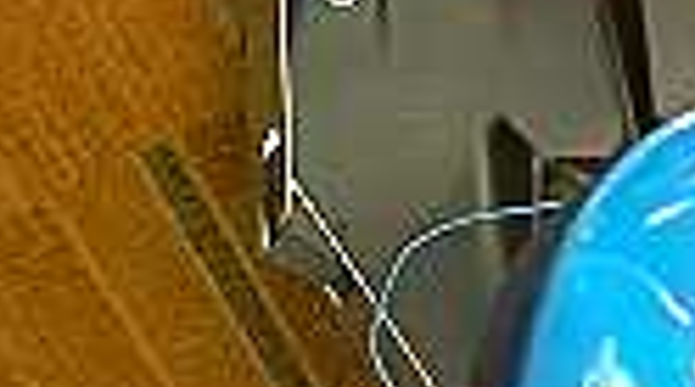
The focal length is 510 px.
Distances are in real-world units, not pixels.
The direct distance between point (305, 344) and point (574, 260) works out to 642 millimeters.
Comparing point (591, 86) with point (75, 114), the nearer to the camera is point (591, 86).
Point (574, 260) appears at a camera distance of 153 millimeters.
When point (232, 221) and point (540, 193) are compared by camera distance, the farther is point (232, 221).
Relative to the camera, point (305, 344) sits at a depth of 748 millimeters.
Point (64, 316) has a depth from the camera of 674 millimeters.
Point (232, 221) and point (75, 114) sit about 239 millimeters from each other.
